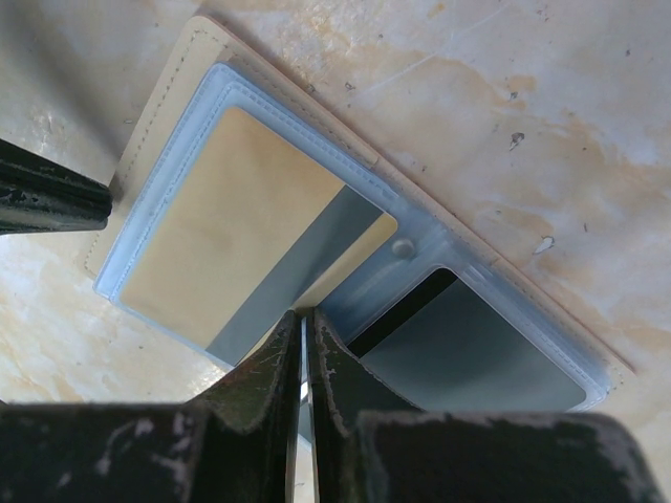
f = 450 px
does the point at (134, 352) sit closer to the lens than the point at (431, 305) does
Options: Yes | No
Answer: No
What's the length of the vector from the point at (138, 247) to the point at (593, 257)?
Options: 8 centimetres | 22 centimetres | 13 centimetres
Answer: 13 centimetres
What's the camera's distance to the point at (138, 247)?
Options: 51 centimetres | 14 centimetres | 27 centimetres
Answer: 14 centimetres
How far is the point at (286, 211) from where the picture was taken?
Options: 22 centimetres | 12 centimetres
Answer: 12 centimetres
Can you measure the point at (286, 211) to the point at (134, 352)?
Options: 30 centimetres | 6 centimetres | 18 centimetres | 10 centimetres
Answer: 10 centimetres
In this photo, does the point at (496, 138) lie less than 7 centimetres from the point the shot was taken from?
Options: No | Yes
Answer: No
From the point at (496, 138), how far is the point at (431, 305)?
Options: 2 centimetres | 5 centimetres
Answer: 5 centimetres
camera to the point at (593, 257) distance pls
Options: 7 centimetres | 12 centimetres | 22 centimetres
Answer: 12 centimetres
